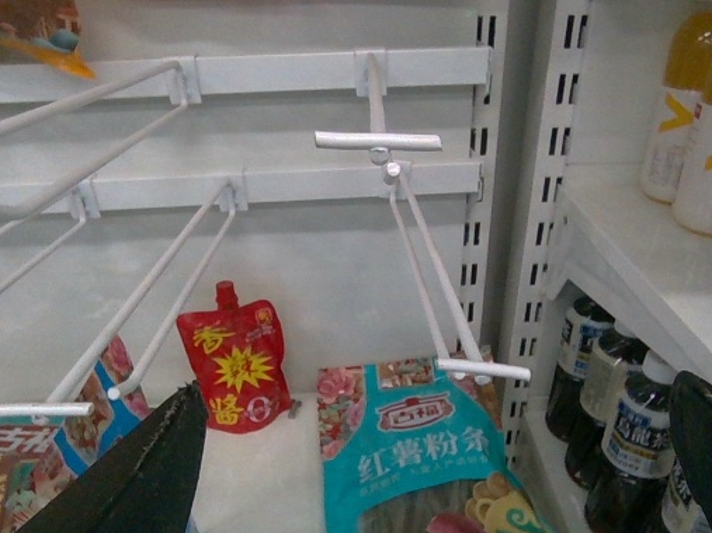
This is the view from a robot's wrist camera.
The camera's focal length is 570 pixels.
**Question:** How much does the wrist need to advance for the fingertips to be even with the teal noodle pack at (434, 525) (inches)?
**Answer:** Approx. 8.5 inches.

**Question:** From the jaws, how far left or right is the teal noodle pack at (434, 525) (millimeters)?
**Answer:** Right 36 millimeters.

